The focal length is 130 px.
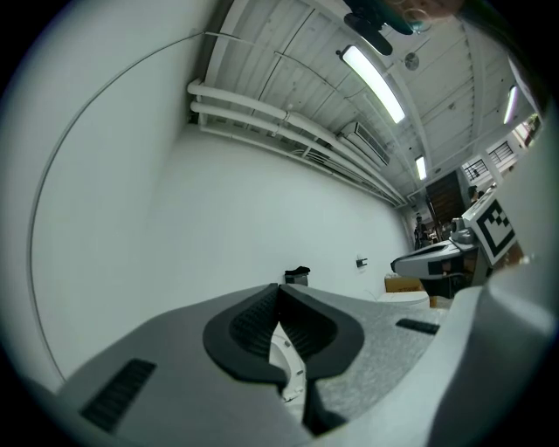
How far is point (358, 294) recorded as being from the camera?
1397 millimetres

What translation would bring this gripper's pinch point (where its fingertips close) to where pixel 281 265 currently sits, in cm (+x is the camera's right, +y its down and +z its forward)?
(2.8, 32.5, 98.3)

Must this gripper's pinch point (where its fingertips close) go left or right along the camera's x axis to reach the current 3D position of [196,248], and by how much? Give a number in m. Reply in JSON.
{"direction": "left", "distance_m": 0.580}

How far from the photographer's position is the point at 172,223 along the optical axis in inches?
31.95

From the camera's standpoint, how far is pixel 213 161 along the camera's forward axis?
1.187 m

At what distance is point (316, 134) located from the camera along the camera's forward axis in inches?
55.84

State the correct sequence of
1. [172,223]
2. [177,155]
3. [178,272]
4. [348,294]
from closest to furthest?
[178,272]
[172,223]
[177,155]
[348,294]

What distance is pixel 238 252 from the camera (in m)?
0.970

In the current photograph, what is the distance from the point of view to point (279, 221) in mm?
1268

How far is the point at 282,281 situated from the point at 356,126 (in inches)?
86.50

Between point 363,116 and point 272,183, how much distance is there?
182.0 centimetres

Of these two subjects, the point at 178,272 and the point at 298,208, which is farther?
the point at 298,208

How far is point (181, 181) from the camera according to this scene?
0.954m

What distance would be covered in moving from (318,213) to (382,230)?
209.9 centimetres

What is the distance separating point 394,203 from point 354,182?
2.942 meters

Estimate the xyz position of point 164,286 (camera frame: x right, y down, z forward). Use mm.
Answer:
(-719, 417, 638)

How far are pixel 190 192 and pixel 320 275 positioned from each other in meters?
1.423

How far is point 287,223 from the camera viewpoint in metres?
1.312

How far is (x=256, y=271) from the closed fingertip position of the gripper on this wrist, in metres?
0.944

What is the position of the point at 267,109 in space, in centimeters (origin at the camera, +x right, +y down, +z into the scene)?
(-9.7, -111.7, 108.0)

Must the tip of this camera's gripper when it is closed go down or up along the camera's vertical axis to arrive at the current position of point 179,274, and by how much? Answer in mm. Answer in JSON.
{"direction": "down", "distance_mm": 295}

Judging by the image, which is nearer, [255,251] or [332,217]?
[255,251]

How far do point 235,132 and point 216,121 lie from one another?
1.033 ft

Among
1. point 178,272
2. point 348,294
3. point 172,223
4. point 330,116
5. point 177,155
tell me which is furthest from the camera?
point 330,116

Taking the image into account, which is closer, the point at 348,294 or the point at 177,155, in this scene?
the point at 177,155

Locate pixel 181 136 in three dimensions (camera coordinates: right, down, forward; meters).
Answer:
(-1.056, -0.936, 1.111)

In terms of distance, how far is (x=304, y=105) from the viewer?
137.7 cm
